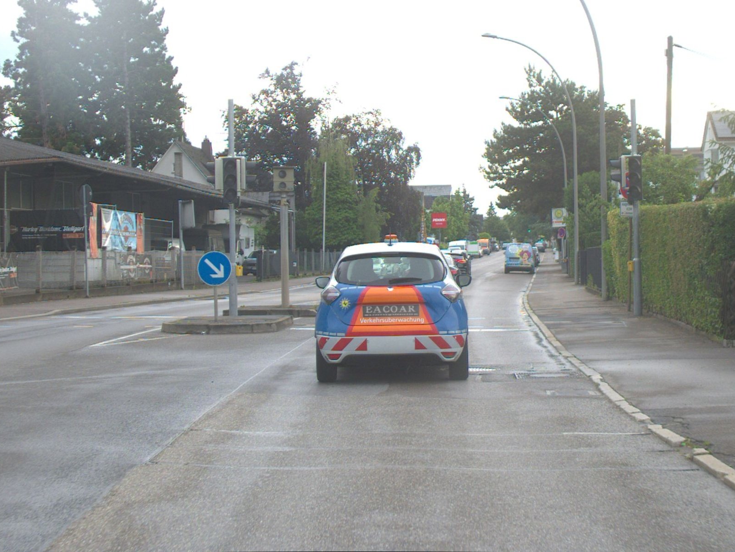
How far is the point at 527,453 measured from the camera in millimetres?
11444

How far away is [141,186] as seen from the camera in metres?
64.0

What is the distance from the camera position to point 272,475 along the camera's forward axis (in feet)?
33.9

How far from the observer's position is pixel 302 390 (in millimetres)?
16395

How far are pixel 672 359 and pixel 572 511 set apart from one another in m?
10.9

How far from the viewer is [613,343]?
2246cm

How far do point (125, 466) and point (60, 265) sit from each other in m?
40.8

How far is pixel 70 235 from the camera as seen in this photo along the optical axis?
165ft

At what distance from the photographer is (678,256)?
91.7 feet

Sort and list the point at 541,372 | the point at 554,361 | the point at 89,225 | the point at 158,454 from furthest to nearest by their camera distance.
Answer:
the point at 89,225 → the point at 554,361 → the point at 541,372 → the point at 158,454

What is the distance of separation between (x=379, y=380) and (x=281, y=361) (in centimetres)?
315

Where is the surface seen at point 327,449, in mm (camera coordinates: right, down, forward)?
(-292, 1272, 11610)

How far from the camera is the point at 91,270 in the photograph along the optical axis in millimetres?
45559

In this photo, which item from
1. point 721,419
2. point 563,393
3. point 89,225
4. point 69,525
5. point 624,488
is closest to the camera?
point 69,525

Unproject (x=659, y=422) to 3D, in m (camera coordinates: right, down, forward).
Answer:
(2.49, 1.23, 13.45)

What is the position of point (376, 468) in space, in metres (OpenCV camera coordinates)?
(0.06, 1.28, 10.58)

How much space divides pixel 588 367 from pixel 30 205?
132ft

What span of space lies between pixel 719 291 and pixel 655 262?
8452mm

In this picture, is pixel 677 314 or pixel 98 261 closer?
pixel 677 314

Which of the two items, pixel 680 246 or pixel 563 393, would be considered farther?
pixel 680 246

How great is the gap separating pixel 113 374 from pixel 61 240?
33.1m

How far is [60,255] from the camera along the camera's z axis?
50.3 metres

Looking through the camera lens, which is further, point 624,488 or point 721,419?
point 721,419
